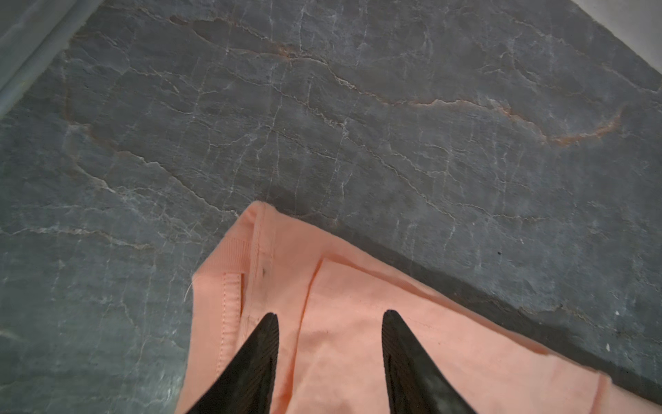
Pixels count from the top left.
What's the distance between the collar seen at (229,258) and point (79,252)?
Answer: The segment joining the collar seen at (229,258) and point (79,252) has a length of 78 millimetres.
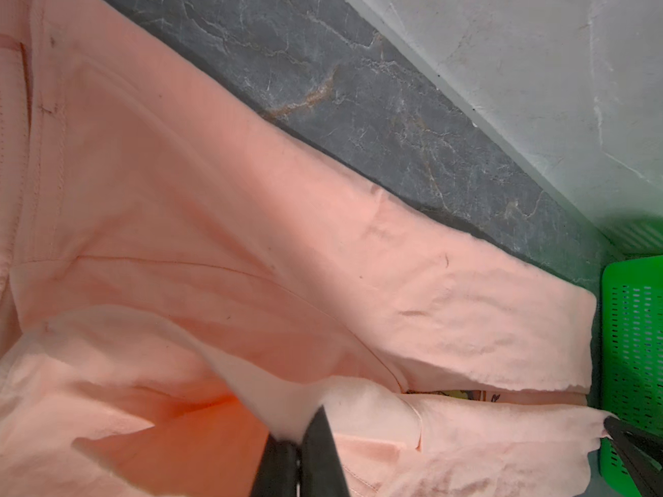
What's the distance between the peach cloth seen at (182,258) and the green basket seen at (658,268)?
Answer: The segment joining the peach cloth seen at (182,258) and the green basket seen at (658,268) has a length of 632 millimetres.
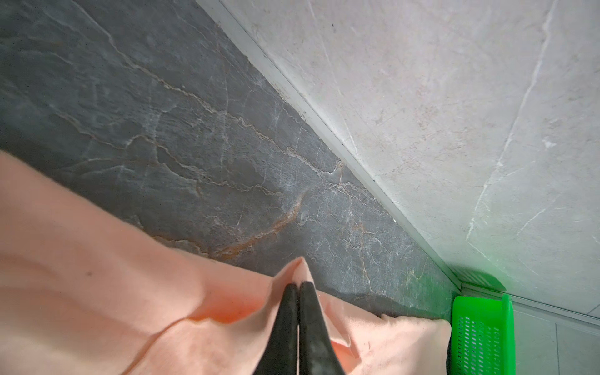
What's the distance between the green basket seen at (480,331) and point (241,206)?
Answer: The segment joining the green basket seen at (480,331) and point (241,206) has a length of 600 millimetres.
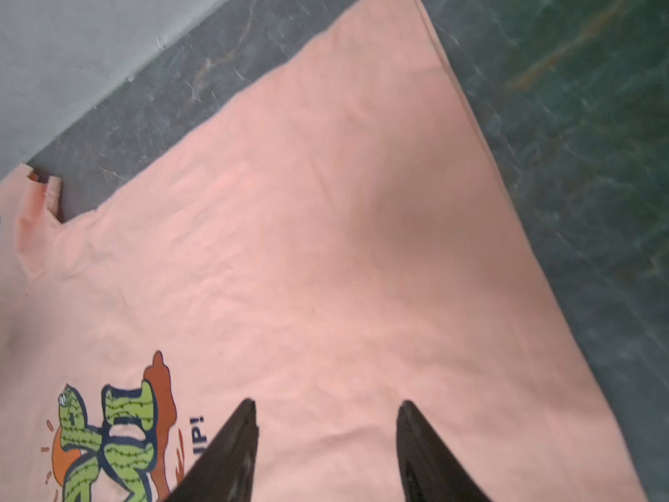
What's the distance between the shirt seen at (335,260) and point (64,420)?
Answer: The segment joining the shirt seen at (335,260) and point (64,420) has a length of 329 millimetres.
